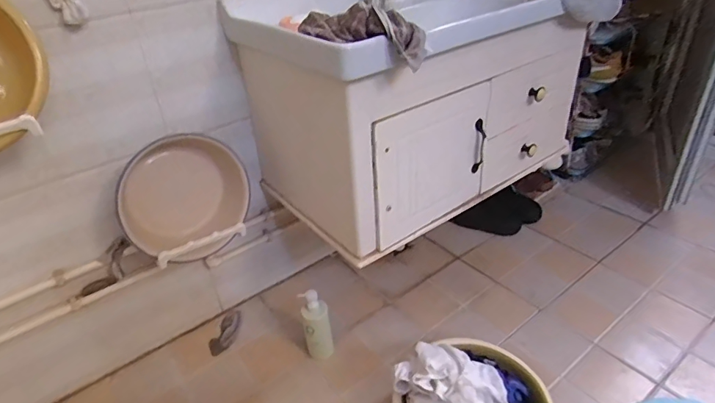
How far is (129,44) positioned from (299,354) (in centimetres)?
85.5

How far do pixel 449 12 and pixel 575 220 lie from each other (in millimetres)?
881

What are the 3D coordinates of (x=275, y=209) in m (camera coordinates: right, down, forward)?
(-0.247, 0.024, 1.318)

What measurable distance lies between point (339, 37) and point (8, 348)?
105.8 centimetres

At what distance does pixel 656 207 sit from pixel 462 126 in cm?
118.5

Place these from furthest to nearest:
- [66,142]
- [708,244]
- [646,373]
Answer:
[708,244], [646,373], [66,142]

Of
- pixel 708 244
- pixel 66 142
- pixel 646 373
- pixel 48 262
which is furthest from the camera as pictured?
pixel 708 244

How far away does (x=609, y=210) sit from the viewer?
5.595 feet

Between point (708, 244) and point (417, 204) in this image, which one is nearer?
point (417, 204)

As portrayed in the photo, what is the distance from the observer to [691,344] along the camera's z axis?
1.205 m

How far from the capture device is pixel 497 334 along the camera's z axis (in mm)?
1251

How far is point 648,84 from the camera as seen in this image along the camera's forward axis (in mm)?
1910

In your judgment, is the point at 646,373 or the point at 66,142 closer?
the point at 66,142

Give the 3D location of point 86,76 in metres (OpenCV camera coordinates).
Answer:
(-0.551, -0.253, 0.867)

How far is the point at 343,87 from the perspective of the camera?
765 mm

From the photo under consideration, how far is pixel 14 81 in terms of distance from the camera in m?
0.736

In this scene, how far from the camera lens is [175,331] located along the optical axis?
1282 mm

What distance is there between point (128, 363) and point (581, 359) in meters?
1.200

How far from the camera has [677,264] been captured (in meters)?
1.434

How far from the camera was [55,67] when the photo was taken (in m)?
0.825

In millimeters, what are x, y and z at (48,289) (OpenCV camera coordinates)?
(-729, 206, 1016)

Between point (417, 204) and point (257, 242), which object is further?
point (257, 242)

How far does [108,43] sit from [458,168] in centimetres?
80.5
